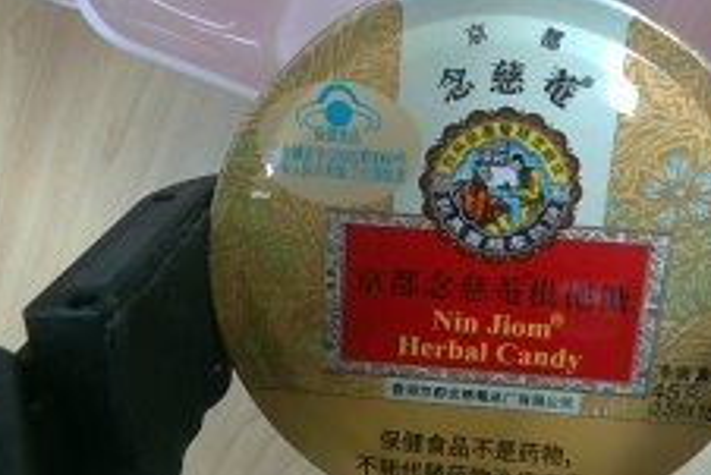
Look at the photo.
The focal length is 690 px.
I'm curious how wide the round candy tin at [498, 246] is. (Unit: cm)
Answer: 6.8 centimeters
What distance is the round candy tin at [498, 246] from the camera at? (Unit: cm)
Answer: 8.0 centimeters
